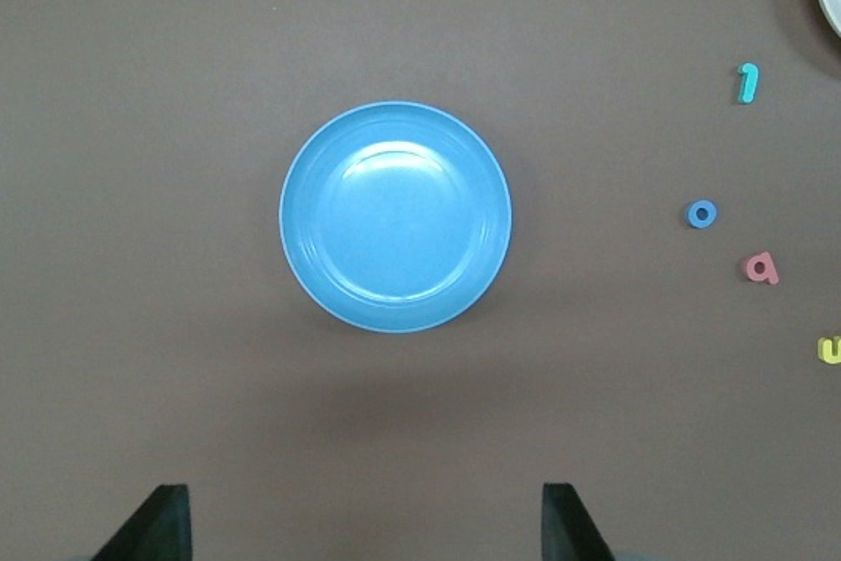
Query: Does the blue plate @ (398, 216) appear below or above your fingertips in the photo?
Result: In the photo, the blue plate @ (398, 216) is above the fingertips.
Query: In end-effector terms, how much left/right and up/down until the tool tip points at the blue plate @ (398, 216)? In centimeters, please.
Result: 0.3 cm right and 7.7 cm up, then it's aligned.
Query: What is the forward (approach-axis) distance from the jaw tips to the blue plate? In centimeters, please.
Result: Roughly 37.1 cm ahead of the tips.
